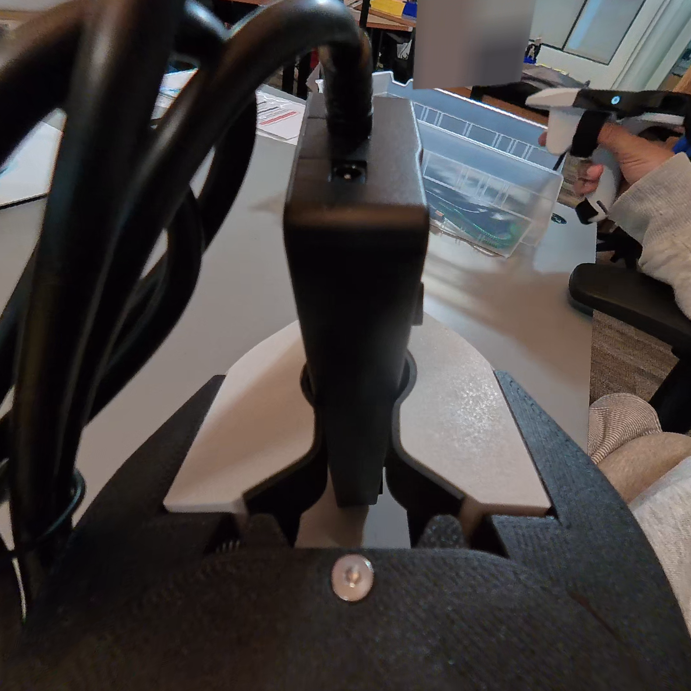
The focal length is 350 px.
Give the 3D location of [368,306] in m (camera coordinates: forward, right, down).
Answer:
(0.064, 0.004, -0.007)

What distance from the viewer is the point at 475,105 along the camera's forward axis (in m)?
0.487

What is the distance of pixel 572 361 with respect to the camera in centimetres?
29.9

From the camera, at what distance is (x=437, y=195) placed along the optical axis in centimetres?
40.0

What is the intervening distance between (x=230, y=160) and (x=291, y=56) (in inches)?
0.81

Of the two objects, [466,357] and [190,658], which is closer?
[190,658]

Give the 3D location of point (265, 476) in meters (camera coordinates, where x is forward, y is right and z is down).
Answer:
(0.069, -0.015, 0.025)

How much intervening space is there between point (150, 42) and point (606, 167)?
47.4 cm

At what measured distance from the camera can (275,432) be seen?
0.256ft

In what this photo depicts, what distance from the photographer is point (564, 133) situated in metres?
0.363

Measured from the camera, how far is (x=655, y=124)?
330 mm

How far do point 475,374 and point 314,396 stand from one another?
0.043 meters

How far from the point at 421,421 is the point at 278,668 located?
0.161 ft

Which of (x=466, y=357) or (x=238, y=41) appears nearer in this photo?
(x=238, y=41)

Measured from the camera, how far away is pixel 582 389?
0.277m

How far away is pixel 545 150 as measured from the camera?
479 millimetres

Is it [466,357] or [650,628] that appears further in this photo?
[466,357]

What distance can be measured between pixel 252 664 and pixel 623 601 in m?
0.052

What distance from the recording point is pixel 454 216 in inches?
16.06

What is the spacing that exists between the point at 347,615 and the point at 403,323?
0.046 metres

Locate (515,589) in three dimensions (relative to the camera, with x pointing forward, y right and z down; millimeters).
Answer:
(48, 23, 33)
